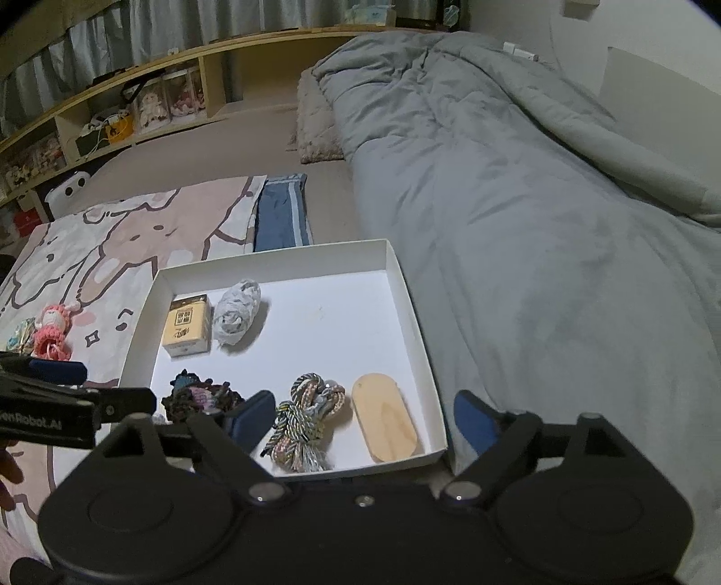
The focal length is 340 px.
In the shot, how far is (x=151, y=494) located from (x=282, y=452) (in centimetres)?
23.9

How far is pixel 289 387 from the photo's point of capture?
340 millimetres

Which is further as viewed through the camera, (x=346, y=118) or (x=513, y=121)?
(x=346, y=118)

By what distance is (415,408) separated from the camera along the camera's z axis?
0.321 m

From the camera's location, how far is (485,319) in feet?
0.880

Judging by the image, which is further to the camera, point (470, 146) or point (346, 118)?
point (346, 118)

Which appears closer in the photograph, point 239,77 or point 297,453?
point 297,453

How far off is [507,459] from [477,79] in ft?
2.572

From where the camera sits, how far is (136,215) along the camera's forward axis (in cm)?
58.9

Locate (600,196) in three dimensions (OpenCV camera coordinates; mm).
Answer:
(305, -153, 345)

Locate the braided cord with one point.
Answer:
(307, 419)

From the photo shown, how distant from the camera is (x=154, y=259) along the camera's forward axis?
493 millimetres

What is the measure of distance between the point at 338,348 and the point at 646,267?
1.166 ft

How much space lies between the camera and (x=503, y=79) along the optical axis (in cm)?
54.2

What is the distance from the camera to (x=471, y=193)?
37.5cm

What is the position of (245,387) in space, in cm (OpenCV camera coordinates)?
(-13.2, 8.0, 33.9)

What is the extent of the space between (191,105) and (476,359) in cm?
132.1

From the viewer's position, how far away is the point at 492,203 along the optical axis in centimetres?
34.9
